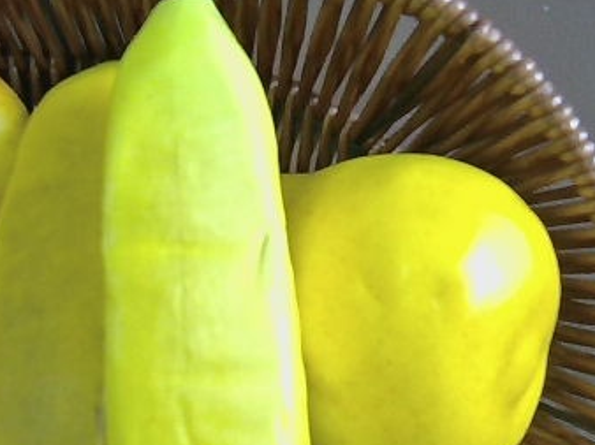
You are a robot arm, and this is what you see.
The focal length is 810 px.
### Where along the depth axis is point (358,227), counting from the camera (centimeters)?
16.3 centimeters

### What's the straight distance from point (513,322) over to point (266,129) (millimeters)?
63 millimeters

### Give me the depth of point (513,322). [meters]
0.166 meters

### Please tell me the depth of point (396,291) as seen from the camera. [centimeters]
15.8 centimeters

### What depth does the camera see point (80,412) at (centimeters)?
14.8 centimeters

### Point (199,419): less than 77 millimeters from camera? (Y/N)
N

